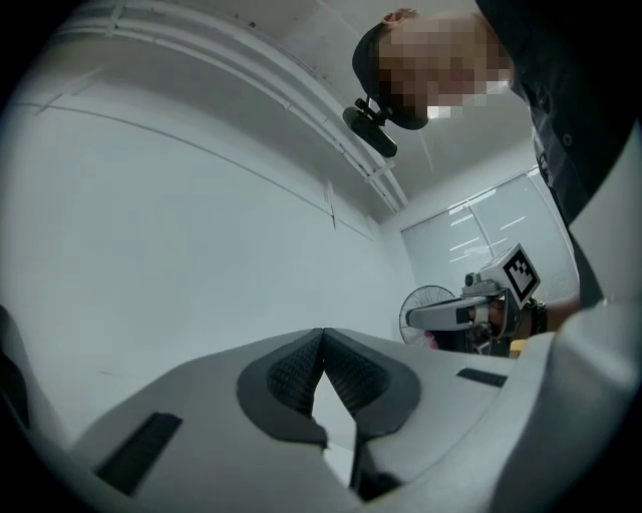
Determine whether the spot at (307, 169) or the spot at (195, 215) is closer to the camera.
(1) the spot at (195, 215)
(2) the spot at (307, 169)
(1) the spot at (195, 215)
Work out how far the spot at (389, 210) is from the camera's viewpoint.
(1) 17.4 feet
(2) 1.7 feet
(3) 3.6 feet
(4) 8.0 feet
(4) 8.0 feet
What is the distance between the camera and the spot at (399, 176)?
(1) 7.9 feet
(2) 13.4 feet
(1) 7.9 feet
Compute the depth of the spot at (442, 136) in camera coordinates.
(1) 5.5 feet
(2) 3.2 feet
(1) 5.5 feet
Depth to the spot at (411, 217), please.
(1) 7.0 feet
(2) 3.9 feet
(1) 7.0 feet
